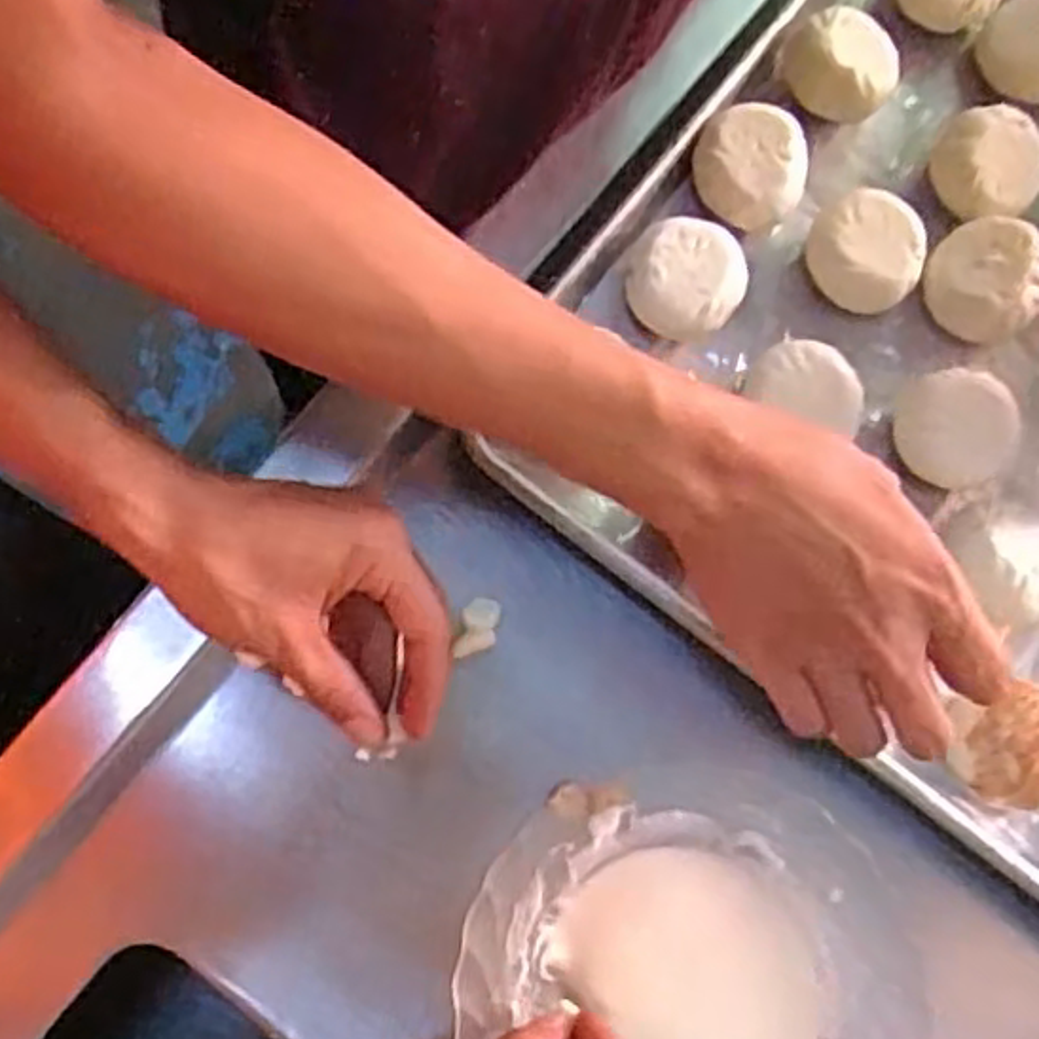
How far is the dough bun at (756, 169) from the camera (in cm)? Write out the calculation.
Edges: (749, 102), (749, 235)
Physical size: about 6.2 cm
Size in pixels = 235 - 102 = 133 px
Focal length: about 1120 px
Depth = focal length * physical size / size in pixels = 1120 * 6.2 / 133 = 52.2 cm
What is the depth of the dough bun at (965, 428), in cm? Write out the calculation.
Edges: (891, 428), (1021, 428)
Physical size: about 6.0 cm
Size in pixels = 1021 - 891 = 130 px
Depth = focal length * physical size / size in pixels = 1120 * 6.0 / 130 = 51.7 cm
